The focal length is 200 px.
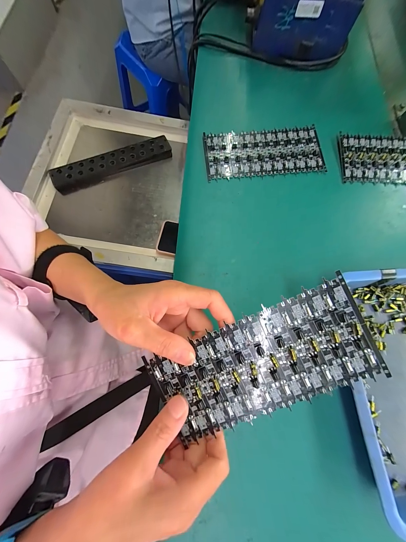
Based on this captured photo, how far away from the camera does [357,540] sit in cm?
17.4

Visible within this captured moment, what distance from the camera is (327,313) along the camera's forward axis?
0.474 ft

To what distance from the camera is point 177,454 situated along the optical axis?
16.5 cm

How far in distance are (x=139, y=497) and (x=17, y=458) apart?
0.143 meters

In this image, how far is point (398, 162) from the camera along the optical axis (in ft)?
0.913

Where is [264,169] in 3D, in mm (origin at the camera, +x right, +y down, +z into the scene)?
(85, -141, 276)

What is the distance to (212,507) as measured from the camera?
177 millimetres

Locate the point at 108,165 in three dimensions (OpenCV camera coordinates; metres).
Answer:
(-0.230, -0.255, 0.485)

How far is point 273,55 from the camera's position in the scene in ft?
1.112

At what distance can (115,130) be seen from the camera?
1.771 ft

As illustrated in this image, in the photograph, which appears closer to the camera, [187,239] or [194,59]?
[187,239]

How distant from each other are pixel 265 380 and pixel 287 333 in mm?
41

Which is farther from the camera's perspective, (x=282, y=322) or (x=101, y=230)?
(x=101, y=230)

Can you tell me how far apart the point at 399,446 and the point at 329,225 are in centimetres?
25.3

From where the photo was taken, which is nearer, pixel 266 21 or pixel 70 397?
pixel 70 397

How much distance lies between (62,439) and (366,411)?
1.110 ft

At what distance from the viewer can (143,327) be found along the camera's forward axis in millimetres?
150

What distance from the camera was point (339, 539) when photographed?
0.572ft

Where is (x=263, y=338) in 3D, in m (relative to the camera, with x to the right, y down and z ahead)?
(0.046, 0.051, 0.151)

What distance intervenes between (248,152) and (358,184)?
15.8 cm

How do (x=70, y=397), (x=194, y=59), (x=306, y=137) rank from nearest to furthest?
(x=70, y=397), (x=306, y=137), (x=194, y=59)

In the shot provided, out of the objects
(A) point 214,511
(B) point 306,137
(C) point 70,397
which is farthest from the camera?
(B) point 306,137

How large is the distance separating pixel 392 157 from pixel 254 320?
328 millimetres
